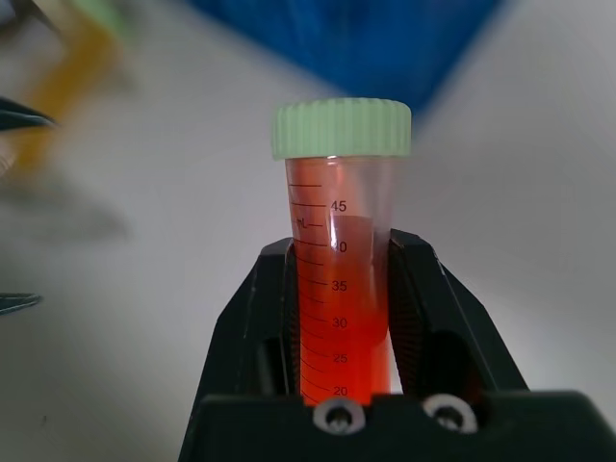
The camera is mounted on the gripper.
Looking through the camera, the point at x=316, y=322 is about nine centimetres away.
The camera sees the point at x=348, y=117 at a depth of eight centimetres.
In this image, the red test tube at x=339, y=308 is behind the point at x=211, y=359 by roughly three centimetres.
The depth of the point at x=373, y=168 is eight centimetres.
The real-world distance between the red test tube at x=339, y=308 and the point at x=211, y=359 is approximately four centimetres.
